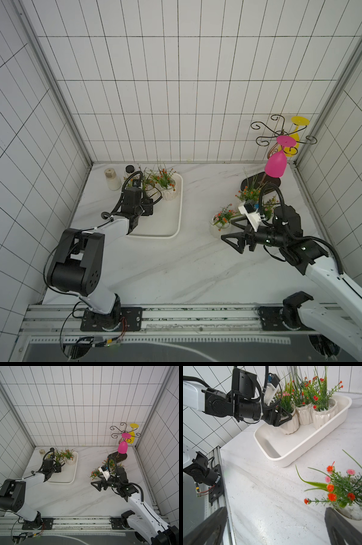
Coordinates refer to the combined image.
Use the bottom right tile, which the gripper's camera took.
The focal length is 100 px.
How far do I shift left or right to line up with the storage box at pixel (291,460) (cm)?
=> 5.4 cm right
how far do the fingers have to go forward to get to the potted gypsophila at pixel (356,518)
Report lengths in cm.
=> Approximately 4.3 cm
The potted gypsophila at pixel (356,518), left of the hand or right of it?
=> Right
